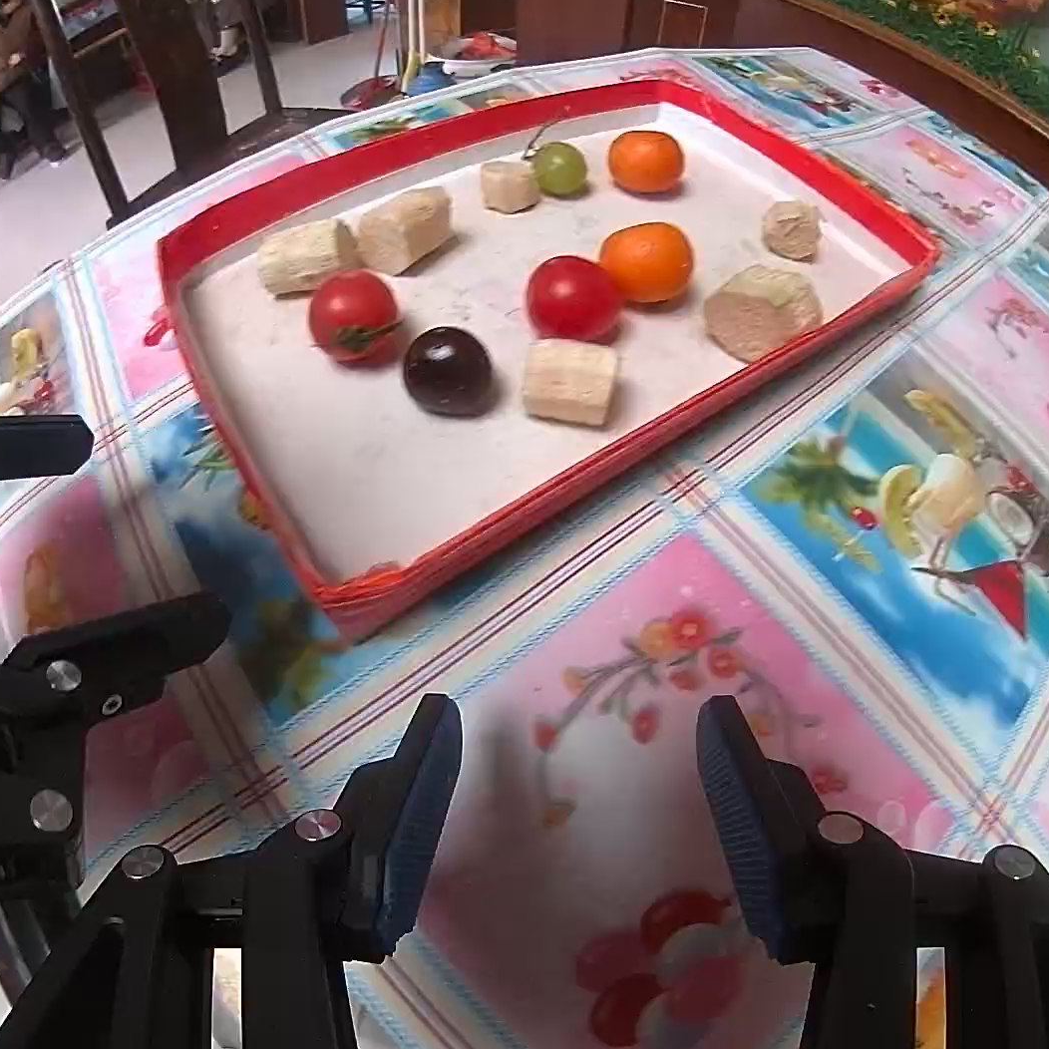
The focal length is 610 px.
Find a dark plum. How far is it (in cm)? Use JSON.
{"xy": [450, 369], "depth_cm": 16.7}
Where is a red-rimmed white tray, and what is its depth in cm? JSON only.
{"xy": [757, 363], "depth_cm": 16.7}
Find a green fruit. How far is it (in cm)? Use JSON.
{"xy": [556, 168], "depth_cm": 23.5}
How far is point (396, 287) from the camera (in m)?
0.211
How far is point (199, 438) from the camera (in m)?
0.178
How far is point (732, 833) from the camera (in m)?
0.091
